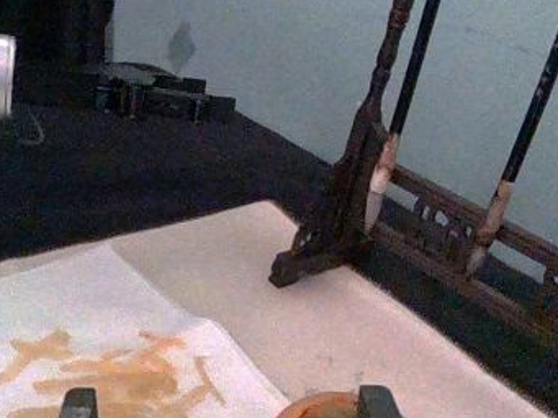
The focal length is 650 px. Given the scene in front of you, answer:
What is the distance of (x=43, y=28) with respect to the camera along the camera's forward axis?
0.999 m

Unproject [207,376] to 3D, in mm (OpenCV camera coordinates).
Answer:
(-43, 99, 383)

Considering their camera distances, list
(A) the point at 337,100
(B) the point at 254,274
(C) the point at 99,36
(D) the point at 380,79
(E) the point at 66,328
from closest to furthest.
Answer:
1. (E) the point at 66,328
2. (D) the point at 380,79
3. (B) the point at 254,274
4. (A) the point at 337,100
5. (C) the point at 99,36

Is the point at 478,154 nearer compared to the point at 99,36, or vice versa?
the point at 478,154

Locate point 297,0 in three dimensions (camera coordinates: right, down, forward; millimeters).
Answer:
(19, -235, 733)

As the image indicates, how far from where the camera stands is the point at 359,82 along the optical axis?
68.7 centimetres

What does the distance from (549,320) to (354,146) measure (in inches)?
6.68

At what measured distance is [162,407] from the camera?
35.6 cm

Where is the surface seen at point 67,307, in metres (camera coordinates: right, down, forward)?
(-0.142, 0.066, 0.420)

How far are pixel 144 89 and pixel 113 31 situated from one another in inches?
27.56

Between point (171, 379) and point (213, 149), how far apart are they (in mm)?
371

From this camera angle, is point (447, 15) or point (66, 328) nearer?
point (66, 328)

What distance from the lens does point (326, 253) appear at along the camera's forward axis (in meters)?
0.512

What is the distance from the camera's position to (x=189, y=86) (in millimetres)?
460

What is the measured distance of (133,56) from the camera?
1021 millimetres

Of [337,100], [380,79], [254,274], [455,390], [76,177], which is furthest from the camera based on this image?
[337,100]

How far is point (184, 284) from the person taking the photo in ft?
1.558

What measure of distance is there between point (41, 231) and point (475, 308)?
34.5 cm

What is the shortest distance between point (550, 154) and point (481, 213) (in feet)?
0.577

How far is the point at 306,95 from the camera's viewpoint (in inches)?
29.51

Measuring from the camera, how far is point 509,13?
1.825ft

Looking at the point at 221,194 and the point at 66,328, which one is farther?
the point at 221,194

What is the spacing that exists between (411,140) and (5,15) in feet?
2.177
